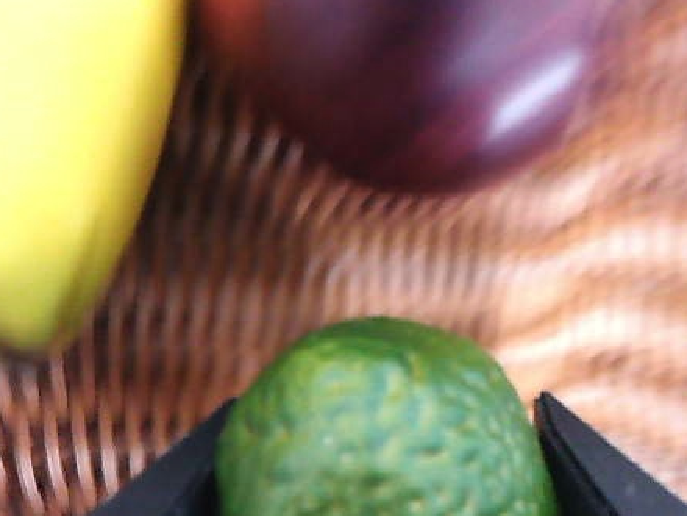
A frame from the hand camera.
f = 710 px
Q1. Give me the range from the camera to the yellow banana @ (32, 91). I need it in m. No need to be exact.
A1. 0.10 m

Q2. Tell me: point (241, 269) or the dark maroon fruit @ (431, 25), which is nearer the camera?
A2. the dark maroon fruit @ (431, 25)

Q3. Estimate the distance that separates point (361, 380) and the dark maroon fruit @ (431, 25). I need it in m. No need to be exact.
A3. 0.05 m

